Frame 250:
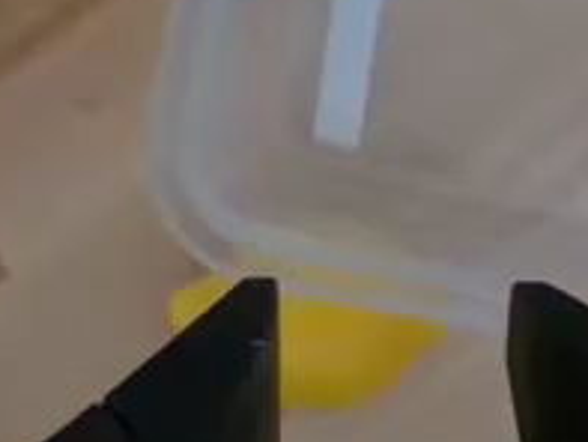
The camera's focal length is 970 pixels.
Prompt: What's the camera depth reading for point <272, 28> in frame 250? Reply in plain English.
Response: Close to 243mm.

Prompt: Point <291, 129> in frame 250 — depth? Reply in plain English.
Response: 246mm or so.

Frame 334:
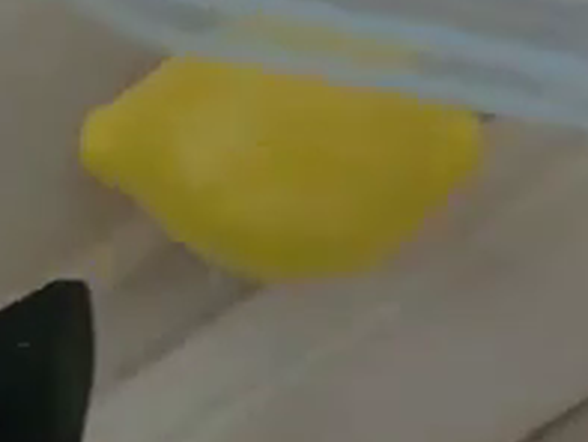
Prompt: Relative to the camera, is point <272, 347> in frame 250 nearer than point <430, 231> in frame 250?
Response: yes

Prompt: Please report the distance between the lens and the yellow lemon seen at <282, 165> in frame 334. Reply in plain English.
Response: I'd say 150mm.

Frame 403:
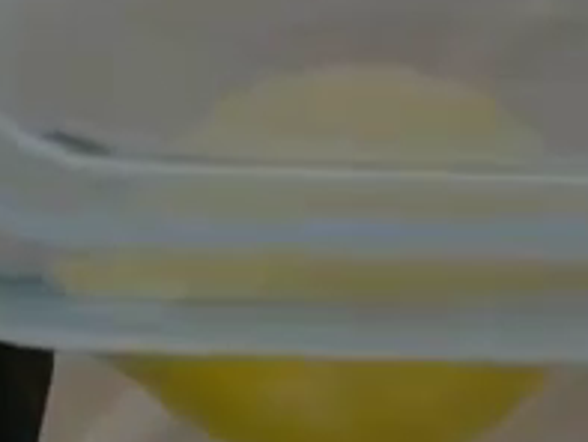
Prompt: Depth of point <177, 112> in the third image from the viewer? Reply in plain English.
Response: It's roughly 128mm from the lens.

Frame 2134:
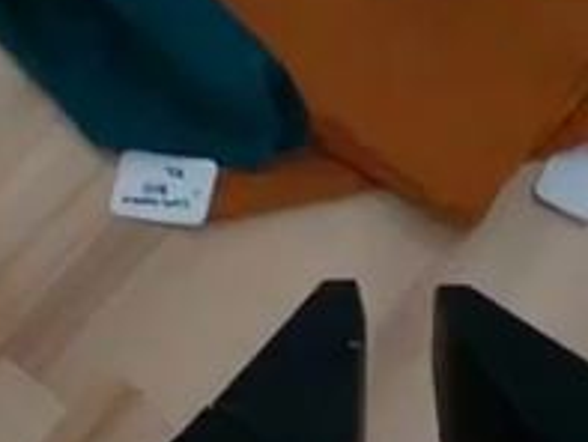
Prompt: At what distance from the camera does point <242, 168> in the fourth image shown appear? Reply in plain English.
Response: Approximately 500mm.

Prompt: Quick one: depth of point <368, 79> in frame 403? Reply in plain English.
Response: Point <368, 79> in frame 403 sits about 125mm away.

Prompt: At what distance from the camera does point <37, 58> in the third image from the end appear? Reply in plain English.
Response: Its depth is about 176mm.

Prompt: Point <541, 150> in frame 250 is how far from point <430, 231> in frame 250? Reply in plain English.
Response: 35mm or so.

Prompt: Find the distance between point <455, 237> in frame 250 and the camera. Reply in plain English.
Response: It's about 250mm away.

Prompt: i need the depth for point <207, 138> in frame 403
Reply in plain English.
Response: About 127mm.

